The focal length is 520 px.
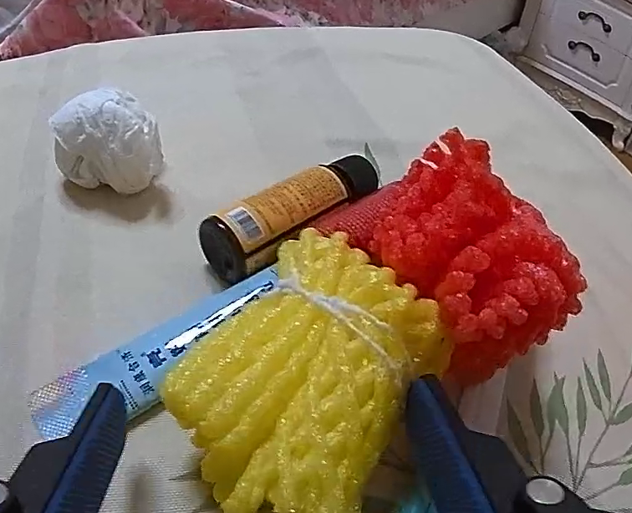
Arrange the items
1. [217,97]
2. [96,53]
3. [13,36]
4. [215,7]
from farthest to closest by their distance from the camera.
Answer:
[215,7] > [13,36] > [96,53] > [217,97]

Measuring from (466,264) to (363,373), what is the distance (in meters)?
0.033

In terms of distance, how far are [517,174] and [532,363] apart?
11.1cm

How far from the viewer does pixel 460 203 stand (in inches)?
4.76

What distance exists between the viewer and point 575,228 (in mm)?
218

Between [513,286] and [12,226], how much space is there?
175 mm

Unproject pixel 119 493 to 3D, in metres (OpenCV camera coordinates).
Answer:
(-0.050, 0.062, 0.116)

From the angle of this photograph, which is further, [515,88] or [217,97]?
[515,88]

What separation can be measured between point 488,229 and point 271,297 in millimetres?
54

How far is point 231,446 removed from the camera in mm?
94

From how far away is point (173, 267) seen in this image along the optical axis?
17.3cm

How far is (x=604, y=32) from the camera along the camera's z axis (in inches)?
55.87

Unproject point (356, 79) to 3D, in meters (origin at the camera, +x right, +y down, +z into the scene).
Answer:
(0.025, -0.102, 0.285)

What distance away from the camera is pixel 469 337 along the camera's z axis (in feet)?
0.350

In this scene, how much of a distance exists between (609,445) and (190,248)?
0.534 ft

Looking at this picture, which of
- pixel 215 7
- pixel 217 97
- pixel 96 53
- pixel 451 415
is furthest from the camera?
pixel 215 7

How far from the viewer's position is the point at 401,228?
4.94 inches

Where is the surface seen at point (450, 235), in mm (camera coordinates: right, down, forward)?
(31, -5, 117)

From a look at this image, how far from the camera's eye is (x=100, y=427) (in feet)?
0.310

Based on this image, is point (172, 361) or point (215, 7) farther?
point (215, 7)

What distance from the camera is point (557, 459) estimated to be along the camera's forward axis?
139mm

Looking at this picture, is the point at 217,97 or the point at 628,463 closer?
the point at 628,463

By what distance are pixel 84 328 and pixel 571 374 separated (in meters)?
0.166
